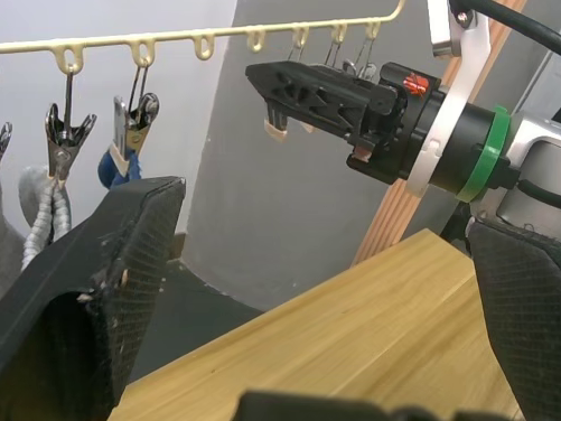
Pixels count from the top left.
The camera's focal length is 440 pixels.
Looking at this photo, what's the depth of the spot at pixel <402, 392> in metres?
0.396 m

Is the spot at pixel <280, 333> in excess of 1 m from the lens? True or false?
False

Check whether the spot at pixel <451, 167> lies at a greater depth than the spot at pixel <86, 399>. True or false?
True

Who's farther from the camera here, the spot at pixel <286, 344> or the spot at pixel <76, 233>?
The spot at pixel <286, 344>

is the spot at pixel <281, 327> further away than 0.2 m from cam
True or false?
True

